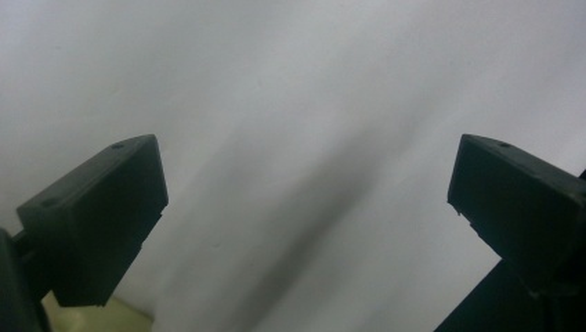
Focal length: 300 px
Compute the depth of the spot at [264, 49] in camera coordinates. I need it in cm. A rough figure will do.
12 centimetres
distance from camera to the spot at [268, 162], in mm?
125 millimetres
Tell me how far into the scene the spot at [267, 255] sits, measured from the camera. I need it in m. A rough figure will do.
0.13 metres
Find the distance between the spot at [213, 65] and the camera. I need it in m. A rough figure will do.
0.12 metres
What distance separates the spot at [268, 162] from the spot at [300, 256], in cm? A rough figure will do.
5 centimetres
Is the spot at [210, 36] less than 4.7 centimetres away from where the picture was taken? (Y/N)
N
